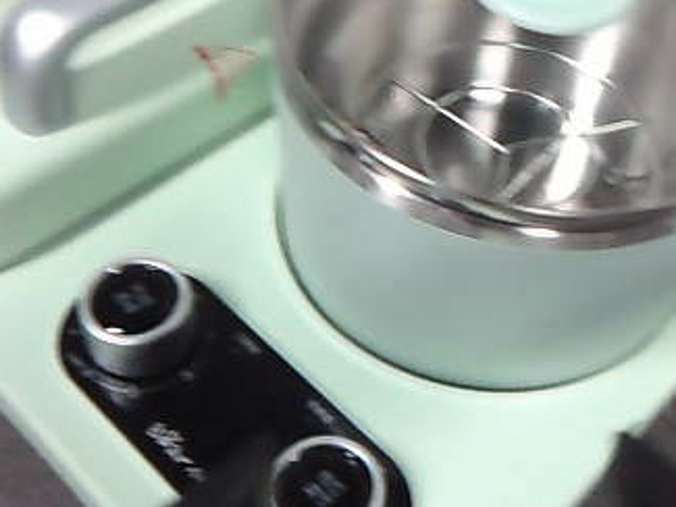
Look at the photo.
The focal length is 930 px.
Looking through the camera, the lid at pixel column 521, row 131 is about 33 cm away.
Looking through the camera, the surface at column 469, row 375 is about 29 cm away.
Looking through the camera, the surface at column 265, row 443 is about 27 cm away.
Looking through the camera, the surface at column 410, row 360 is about 30 cm away.
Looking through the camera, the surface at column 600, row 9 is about 25 cm away.
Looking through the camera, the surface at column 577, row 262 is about 24 cm away.
